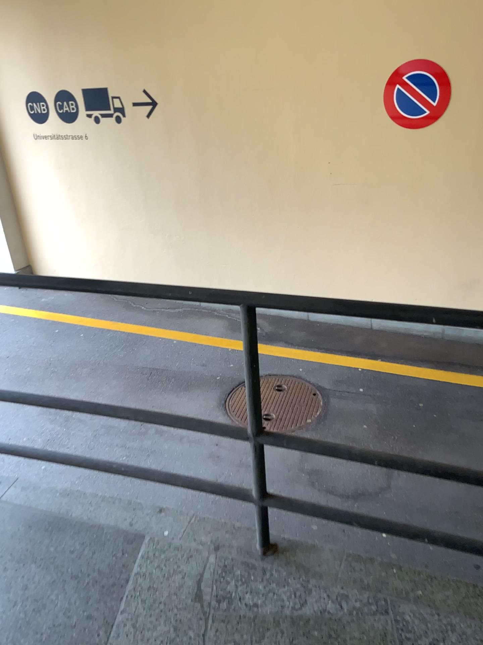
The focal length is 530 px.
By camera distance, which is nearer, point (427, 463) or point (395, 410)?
point (427, 463)

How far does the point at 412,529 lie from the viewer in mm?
1499

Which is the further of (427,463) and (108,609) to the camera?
(108,609)

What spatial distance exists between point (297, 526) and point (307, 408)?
59.1 inches

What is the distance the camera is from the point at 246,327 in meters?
1.37

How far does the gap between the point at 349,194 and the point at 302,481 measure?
2600 mm

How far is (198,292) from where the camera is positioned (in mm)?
1412

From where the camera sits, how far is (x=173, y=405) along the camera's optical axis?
4.19 m

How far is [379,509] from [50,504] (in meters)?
1.86

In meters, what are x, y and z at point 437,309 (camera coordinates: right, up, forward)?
(0.48, 0.01, 1.29)

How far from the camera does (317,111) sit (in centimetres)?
445

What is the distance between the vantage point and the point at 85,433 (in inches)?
148

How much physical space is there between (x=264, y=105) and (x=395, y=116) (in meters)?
1.14

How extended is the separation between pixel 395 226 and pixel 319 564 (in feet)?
11.3

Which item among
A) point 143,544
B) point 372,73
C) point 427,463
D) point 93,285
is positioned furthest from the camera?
point 372,73

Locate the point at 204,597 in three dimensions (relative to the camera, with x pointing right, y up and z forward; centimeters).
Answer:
(-11, -86, 163)

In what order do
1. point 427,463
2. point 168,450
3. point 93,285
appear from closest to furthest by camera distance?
point 427,463 → point 93,285 → point 168,450

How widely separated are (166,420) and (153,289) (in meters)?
0.41

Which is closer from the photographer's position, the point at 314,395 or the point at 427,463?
the point at 427,463

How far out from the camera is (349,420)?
3785mm

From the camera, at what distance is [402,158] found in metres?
4.32

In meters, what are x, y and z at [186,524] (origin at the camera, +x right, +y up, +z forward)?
(-0.19, -0.75, 1.91)

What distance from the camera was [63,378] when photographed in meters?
4.62
